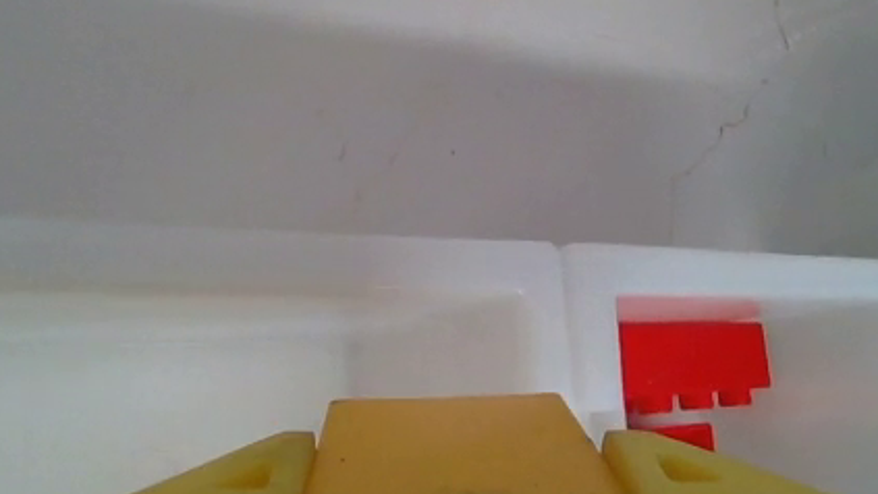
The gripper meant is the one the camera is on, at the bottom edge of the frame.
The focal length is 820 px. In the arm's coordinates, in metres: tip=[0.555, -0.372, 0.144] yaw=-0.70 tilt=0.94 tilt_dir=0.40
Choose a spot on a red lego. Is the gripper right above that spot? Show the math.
Red lego: at (690, 362)
Spot straight below the gripper: (467, 479)
Error right in the picture ≈ 0.120 m
Error up in the picture ≈ 0.029 m
Picture right, in the arm's axes = (cos(yaw), sin(yaw)) = (cos(-0.70), sin(-0.70)) = (0.765, -0.644)
Picture up, in the arm's axes = (-sin(yaw), cos(yaw)) = (0.644, 0.765)
Move = error right × picture right + error up × picture up = 0.120 × (0.765, -0.644) + 0.029 × (0.644, 0.765) = (0.110, -0.055) m
Target = tip + move = (0.555, -0.372) + (0.110, -0.055) = (0.665, -0.427) m
Length of the move = √(0.110² + (-0.055)²) = 0.123 m
Lined up (within 0.02 m)? 0.123 ≥ 0.02, so no
